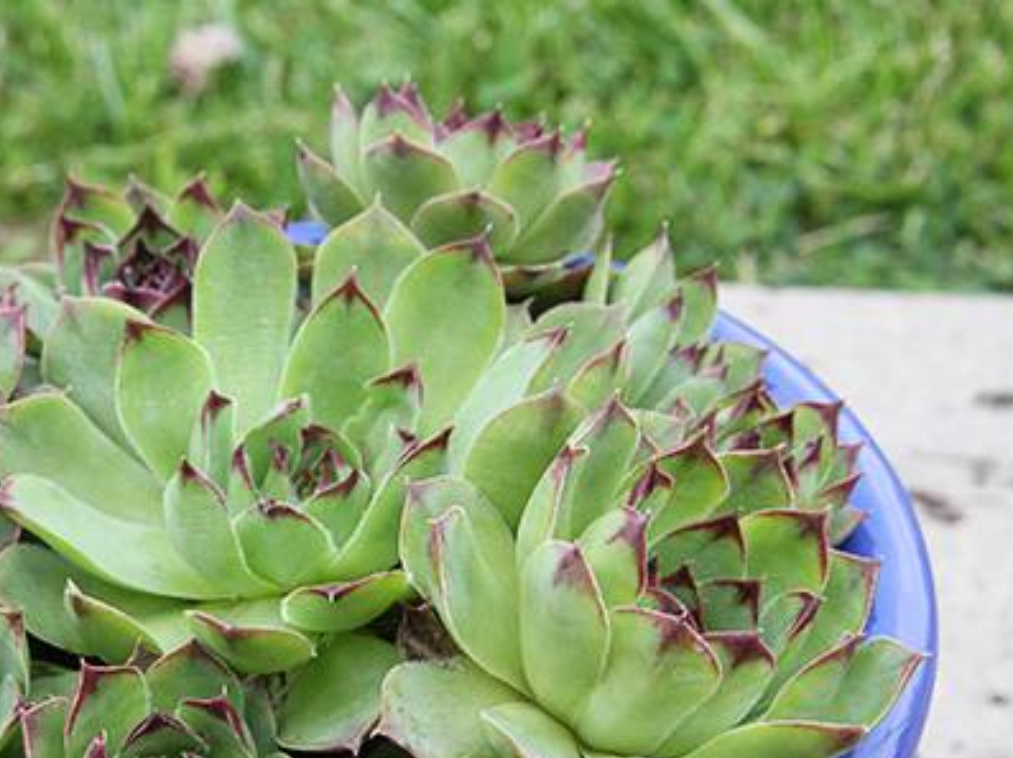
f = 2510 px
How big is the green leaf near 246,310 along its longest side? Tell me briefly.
Best guess, 4.7cm.
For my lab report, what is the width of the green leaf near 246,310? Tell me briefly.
2.1cm or so.
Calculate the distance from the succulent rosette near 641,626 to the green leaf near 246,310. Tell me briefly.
Close to 13.1cm.
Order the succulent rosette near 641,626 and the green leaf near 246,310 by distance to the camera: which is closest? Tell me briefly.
The succulent rosette is nearer.
